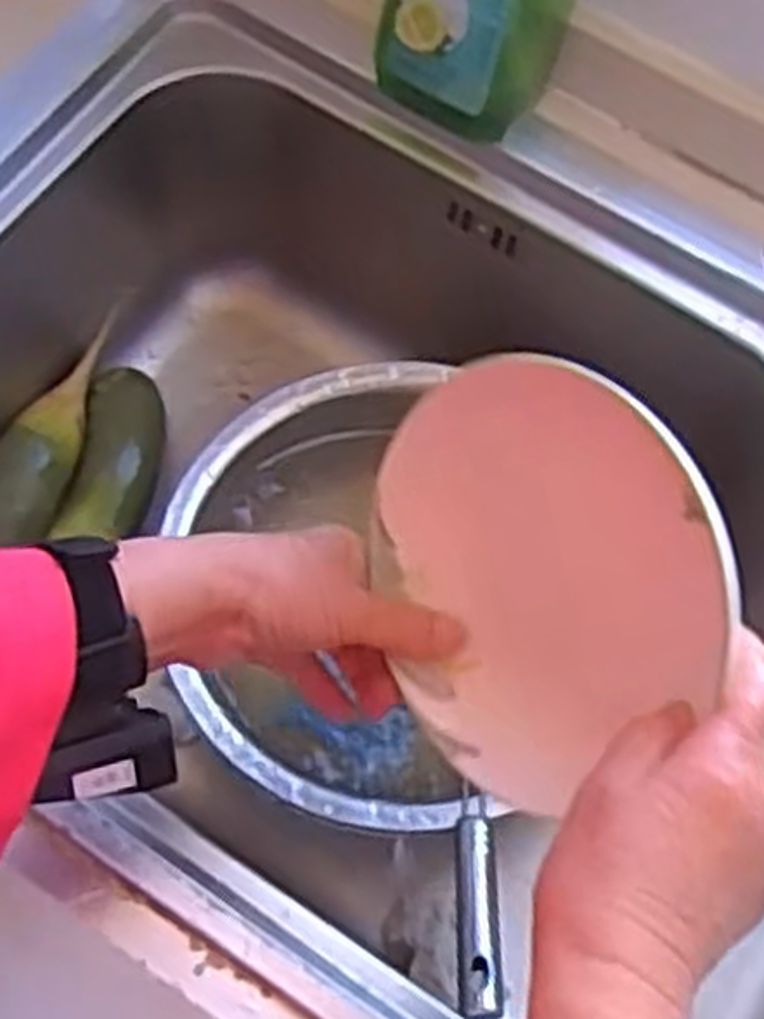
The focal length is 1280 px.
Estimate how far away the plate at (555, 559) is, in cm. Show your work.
Endpoints: (555, 357), (555, 820)
Real size ≈ 17.7 cm
Size in the image = 820 - 357 = 463 px
Distance from the camera = focal length * real size / size in the image = 1280 * 17.7 / 463 = 48.9 cm
